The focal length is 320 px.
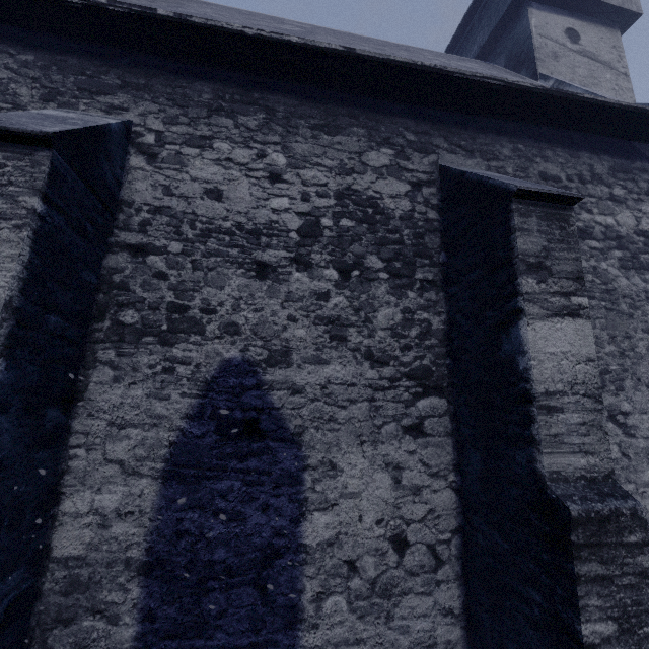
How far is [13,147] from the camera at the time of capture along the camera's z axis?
7.61 feet

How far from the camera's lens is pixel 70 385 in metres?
2.81

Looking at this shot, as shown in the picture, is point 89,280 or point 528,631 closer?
point 528,631

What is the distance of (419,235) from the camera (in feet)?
12.8

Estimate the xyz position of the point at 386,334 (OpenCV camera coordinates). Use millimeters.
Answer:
(681, 105, 3541)

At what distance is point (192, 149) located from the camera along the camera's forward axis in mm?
3611

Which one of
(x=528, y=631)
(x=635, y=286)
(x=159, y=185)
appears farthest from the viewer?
(x=635, y=286)

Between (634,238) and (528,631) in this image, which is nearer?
(528,631)

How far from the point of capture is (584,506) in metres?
2.19

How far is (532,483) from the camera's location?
2457 millimetres

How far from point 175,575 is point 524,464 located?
299 cm

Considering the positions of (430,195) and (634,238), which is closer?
(430,195)

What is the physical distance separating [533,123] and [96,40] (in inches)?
224

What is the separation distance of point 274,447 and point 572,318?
9.33 feet

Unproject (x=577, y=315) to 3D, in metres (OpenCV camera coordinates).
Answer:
(2.12, -0.07, 2.72)

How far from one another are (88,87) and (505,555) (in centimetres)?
614

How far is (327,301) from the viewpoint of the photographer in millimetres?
3500

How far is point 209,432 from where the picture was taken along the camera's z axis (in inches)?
118

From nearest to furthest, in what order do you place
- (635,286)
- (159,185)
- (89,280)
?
(89,280) → (159,185) → (635,286)

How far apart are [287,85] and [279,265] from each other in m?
2.39

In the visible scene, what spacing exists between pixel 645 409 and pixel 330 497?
13.0 ft

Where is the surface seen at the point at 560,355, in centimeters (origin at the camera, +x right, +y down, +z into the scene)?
(189, 25, 260)

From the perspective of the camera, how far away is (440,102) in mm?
4367
